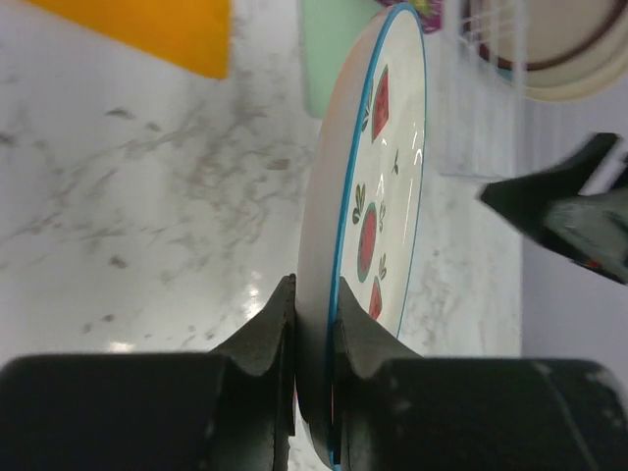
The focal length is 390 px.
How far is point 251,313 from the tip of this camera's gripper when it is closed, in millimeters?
168

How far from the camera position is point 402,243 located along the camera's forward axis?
262 mm

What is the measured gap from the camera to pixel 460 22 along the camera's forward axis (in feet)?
1.908

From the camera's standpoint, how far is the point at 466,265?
23.06 inches

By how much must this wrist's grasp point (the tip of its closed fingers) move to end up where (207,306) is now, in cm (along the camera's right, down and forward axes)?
(-7.9, 3.1, 12.6)

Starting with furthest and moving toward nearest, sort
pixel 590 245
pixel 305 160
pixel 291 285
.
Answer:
1. pixel 305 160
2. pixel 590 245
3. pixel 291 285

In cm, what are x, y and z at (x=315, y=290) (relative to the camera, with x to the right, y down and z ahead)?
(-0.1, 1.4, 10.1)

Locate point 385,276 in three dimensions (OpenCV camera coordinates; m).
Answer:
(0.041, 0.025, 0.244)

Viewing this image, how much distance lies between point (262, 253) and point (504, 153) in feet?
1.915

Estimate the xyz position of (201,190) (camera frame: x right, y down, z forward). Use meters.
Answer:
(-0.084, -0.033, 0.273)

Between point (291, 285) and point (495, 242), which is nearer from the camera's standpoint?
point (291, 285)

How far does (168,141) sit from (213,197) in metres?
0.049

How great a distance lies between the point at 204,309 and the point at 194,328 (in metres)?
0.014

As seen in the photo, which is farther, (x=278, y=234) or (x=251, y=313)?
(x=278, y=234)

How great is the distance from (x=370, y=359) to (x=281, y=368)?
0.69 inches

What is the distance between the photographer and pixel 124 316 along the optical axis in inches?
9.25

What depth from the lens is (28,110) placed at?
0.202m

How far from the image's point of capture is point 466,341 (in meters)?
0.586

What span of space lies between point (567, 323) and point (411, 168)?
0.714 meters

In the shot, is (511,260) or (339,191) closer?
(339,191)

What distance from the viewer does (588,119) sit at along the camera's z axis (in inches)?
29.92

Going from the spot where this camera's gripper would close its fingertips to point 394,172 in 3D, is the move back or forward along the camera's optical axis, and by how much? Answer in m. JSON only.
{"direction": "forward", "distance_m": 0.083}

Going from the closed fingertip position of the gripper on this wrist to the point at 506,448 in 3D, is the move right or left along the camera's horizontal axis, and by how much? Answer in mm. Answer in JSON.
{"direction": "right", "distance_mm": 16}

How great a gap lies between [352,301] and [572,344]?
83.9 cm

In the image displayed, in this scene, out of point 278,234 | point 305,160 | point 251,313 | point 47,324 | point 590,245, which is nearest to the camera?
point 47,324

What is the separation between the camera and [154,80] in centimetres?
25.0

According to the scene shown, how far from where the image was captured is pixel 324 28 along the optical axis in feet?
1.200
